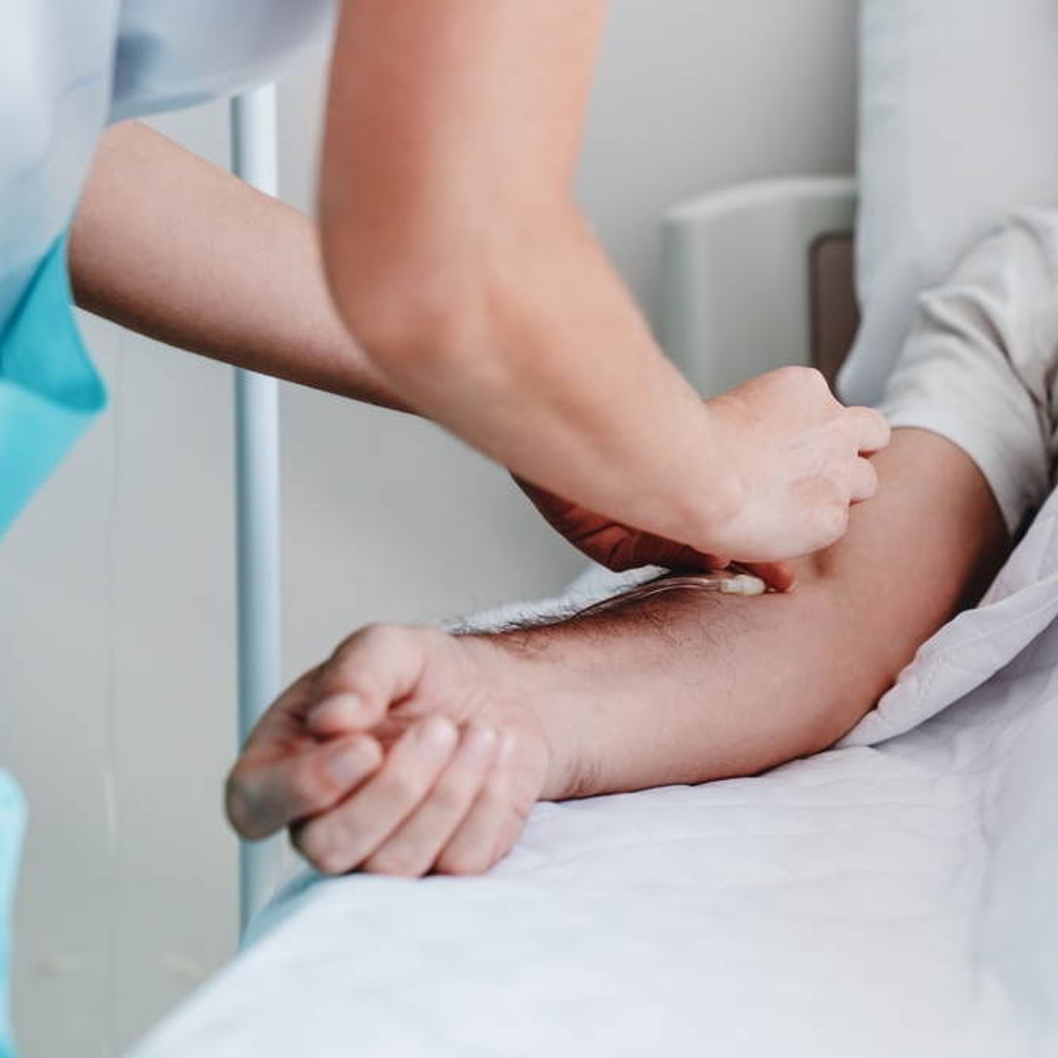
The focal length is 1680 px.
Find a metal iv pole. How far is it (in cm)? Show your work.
Pixel: (256, 503)
Edges: (249, 922), (256, 91)
Size in the image = √((256 − 249)² + (922 − 91)²) = 831 px
Real size ≈ 68.0 cm
Depth = focal length × real size / size in the image = 1680 × 68.0 / 831 = 137.5 cm
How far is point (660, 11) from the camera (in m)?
1.945
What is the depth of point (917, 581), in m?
1.298
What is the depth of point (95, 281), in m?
1.121
